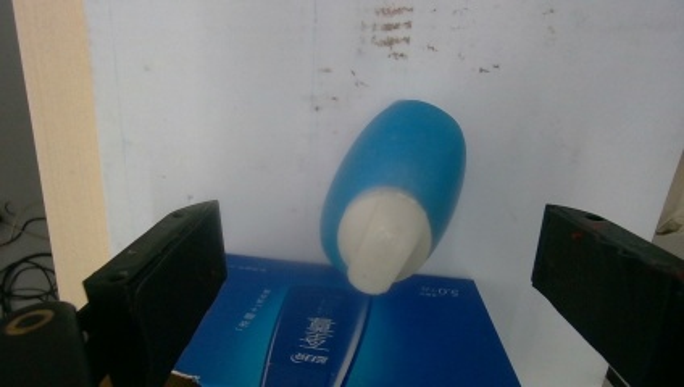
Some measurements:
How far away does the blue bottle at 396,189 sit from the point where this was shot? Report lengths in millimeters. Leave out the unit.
125
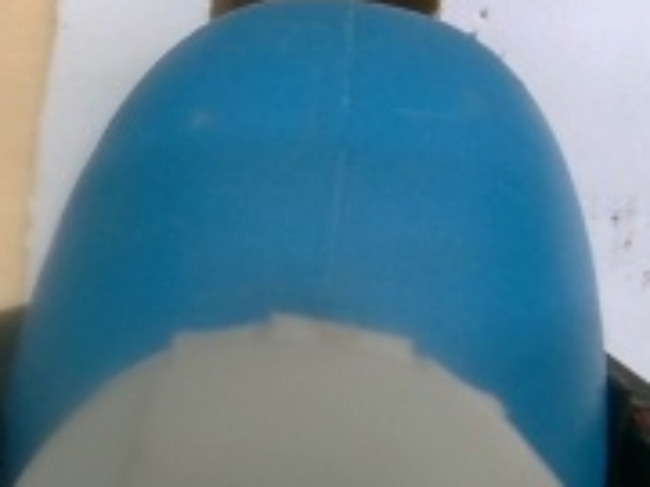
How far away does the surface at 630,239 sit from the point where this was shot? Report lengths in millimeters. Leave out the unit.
520
